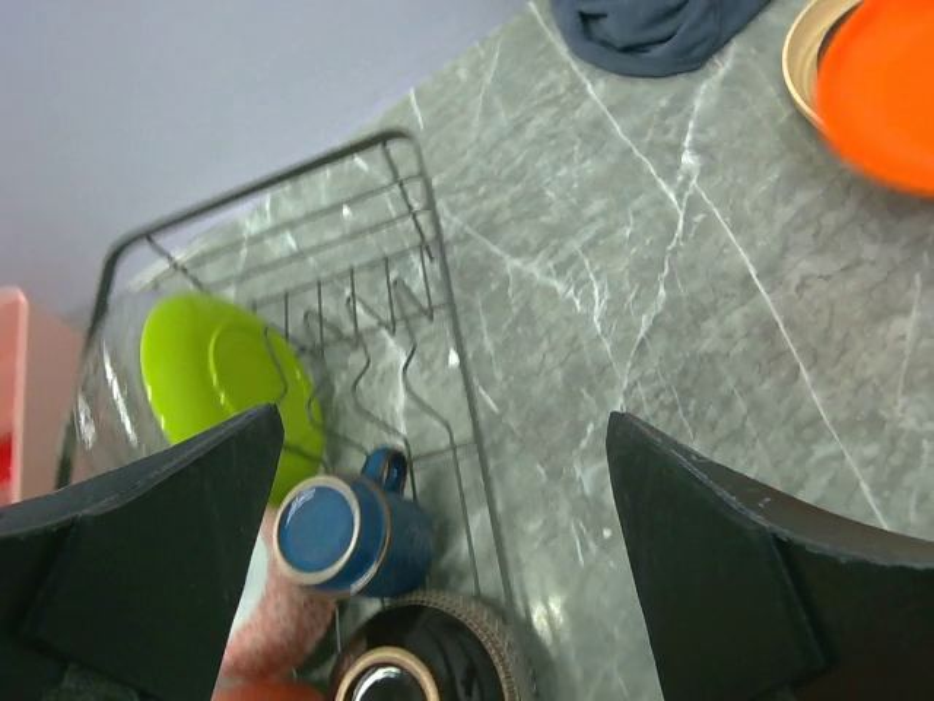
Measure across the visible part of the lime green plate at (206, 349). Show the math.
Actual size ≈ 13.7 cm
Opposite edges: (141, 335), (323, 446)
Size in the image = √((323 − 141)² + (446 − 335)²) = 213 px
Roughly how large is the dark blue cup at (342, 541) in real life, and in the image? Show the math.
Actual size ≈ 8.5 cm
Opposite edges: (281, 565), (422, 511)
Size in the image = √((422 − 281)² + (565 − 511)²) = 151 px
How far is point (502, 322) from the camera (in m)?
0.421
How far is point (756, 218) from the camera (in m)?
0.393
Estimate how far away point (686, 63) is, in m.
0.462
